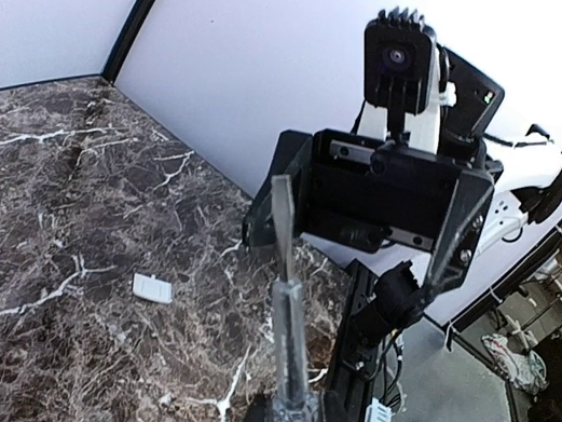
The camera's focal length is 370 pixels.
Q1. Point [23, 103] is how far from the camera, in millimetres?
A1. 506 mm.

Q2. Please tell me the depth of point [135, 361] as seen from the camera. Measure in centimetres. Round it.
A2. 34 cm.

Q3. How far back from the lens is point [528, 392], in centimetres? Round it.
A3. 260 cm.

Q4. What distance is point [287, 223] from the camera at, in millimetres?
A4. 93 mm.

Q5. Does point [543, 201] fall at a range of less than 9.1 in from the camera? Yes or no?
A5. No.

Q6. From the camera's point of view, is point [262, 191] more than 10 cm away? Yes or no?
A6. Yes.

